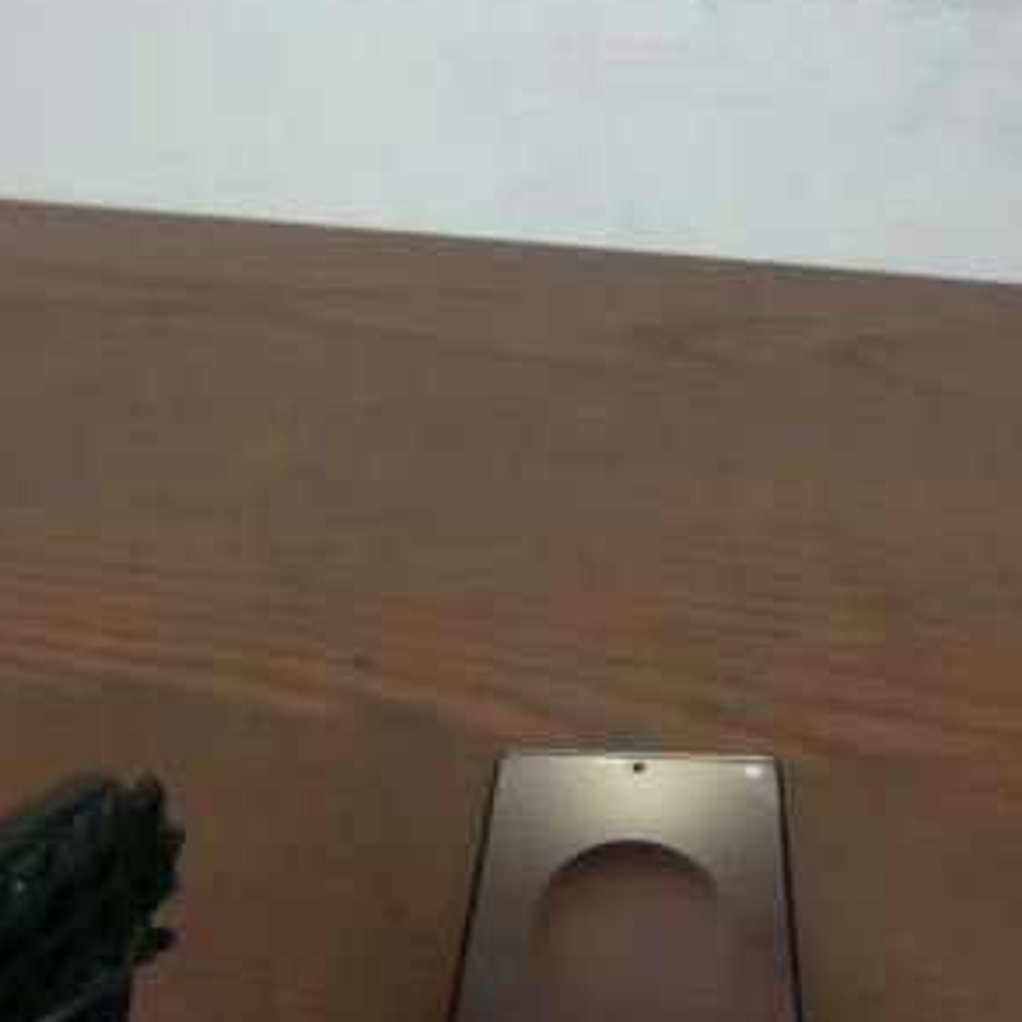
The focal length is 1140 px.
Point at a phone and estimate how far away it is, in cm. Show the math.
Position in the image: (628, 957)
Opposite edges: (470, 910), (792, 910)
Span in pixels = 792 - 470 = 322 px
Actual span ≈ 7.7 cm
Depth = focal length · actual span / span in pixels = 1140 · 7.7 / 322 = 27.3 cm
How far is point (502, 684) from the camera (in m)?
0.337
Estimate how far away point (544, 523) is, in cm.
40.5
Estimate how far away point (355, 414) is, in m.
0.457
